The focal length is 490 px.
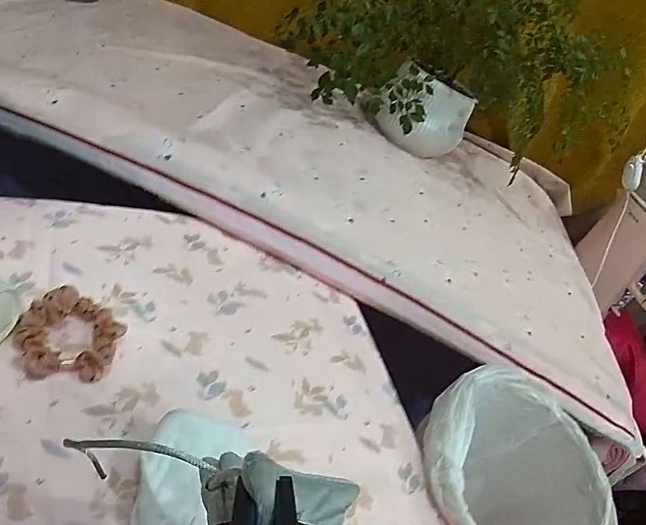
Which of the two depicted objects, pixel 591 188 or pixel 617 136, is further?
pixel 591 188

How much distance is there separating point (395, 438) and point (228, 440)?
0.149 meters

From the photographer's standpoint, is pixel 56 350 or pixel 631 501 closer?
pixel 56 350

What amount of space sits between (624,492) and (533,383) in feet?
2.176

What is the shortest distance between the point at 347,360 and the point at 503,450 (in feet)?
0.831

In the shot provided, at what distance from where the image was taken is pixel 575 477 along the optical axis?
454 millimetres

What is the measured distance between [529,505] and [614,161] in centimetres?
75.9

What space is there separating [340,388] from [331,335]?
0.055m

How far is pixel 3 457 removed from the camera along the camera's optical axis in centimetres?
21.6

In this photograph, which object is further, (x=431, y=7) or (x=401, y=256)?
(x=431, y=7)

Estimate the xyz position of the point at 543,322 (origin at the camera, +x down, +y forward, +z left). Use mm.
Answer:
(64, 575, -282)

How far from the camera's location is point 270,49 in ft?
3.191

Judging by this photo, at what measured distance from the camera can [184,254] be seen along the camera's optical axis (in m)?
0.415

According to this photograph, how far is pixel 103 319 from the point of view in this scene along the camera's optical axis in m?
0.308

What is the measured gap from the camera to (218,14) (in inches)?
40.11

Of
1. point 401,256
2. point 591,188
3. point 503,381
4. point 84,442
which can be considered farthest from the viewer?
point 591,188

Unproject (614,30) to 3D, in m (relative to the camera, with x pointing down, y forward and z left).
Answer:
(-0.489, 0.764, -0.581)

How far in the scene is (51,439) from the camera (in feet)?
0.786

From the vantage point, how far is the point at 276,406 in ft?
1.098

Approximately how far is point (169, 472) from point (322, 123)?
23.23 inches

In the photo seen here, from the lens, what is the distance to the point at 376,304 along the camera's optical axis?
0.479 meters

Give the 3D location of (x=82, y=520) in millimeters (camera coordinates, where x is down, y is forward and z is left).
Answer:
(136, 213, 129)

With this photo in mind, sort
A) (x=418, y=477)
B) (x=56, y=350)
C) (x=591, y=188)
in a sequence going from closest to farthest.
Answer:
1. (x=56, y=350)
2. (x=418, y=477)
3. (x=591, y=188)
